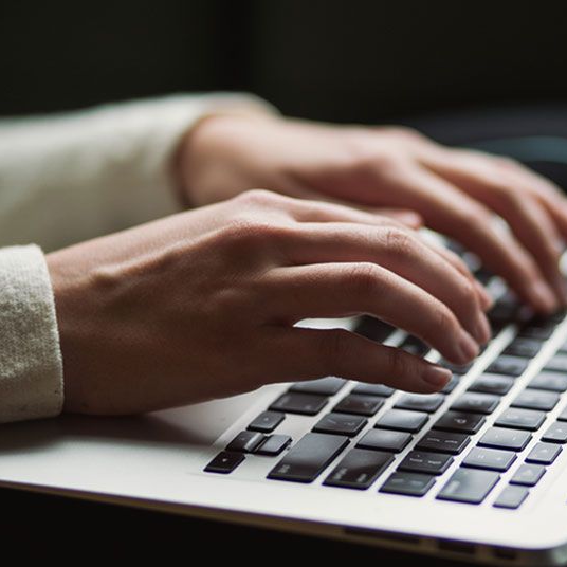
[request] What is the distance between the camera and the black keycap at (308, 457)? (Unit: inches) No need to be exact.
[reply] About 22 inches
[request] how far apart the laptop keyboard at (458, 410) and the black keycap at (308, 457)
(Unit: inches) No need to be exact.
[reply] About 3 inches
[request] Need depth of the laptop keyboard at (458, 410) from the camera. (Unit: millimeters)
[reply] About 588 millimeters
